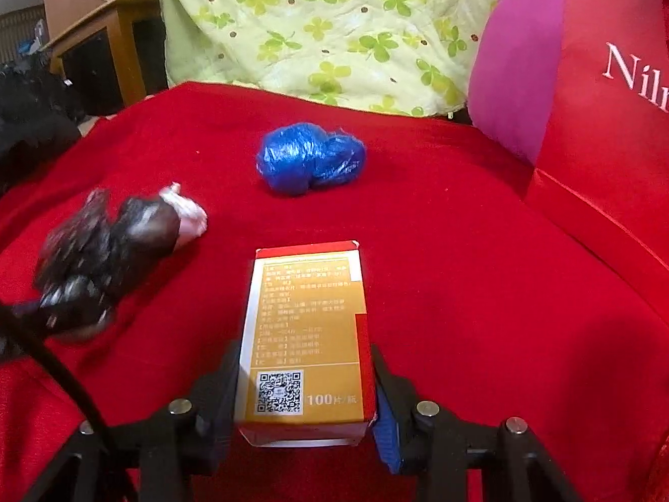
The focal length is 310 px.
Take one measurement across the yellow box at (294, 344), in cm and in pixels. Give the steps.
Physical span ≈ 3.7 cm
Edge pixels: (241, 347), (369, 341)
Apparent span = sqrt((369 - 241)^2 + (347 - 341)^2) = 128 px
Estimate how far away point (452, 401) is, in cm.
13.5
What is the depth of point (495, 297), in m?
0.178
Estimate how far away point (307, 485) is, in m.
0.115
